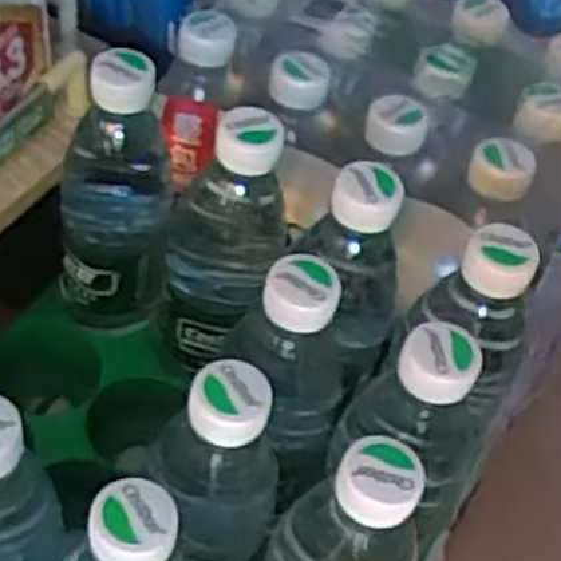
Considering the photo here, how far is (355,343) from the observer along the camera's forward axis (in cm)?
60.0

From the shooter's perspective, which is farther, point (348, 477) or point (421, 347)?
point (421, 347)

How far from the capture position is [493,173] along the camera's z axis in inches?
22.43

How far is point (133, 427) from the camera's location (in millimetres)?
670

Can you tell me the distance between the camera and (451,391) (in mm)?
450

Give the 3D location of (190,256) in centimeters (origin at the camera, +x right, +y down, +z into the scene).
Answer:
(-5.3, -1.4, 62.4)

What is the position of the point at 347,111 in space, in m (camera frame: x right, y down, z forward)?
(0.038, -0.096, 0.621)

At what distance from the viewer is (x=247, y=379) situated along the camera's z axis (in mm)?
426

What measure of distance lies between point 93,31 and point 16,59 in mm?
177

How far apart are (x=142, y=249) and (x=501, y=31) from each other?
0.836ft

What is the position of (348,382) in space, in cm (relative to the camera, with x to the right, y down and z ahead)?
(3.7, 5.6, 59.5)

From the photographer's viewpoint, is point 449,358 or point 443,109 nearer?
point 449,358

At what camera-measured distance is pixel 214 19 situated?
2.061 feet

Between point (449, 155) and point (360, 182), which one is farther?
point (449, 155)

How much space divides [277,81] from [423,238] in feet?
0.394

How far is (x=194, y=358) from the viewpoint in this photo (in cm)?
62.9

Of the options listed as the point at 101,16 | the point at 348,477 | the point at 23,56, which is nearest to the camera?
the point at 348,477

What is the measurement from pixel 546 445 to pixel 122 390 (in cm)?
111.5

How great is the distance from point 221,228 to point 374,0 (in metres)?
0.182

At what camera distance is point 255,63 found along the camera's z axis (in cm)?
63.1

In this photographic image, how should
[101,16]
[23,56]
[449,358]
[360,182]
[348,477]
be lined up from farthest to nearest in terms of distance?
[101,16], [23,56], [360,182], [449,358], [348,477]

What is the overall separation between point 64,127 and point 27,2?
0.091 metres

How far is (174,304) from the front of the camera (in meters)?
0.608
